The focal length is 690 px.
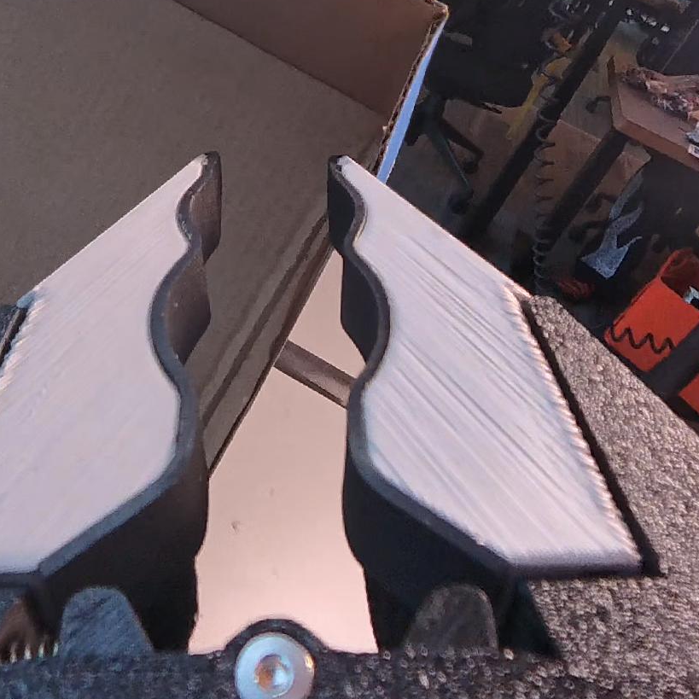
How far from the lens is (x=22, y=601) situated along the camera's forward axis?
0.206 feet

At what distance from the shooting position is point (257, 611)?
35.2 cm

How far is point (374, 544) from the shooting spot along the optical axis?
80mm

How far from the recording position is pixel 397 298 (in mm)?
97

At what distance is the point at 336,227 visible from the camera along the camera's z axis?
5.03 inches

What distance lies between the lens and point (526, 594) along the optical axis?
2.70 inches
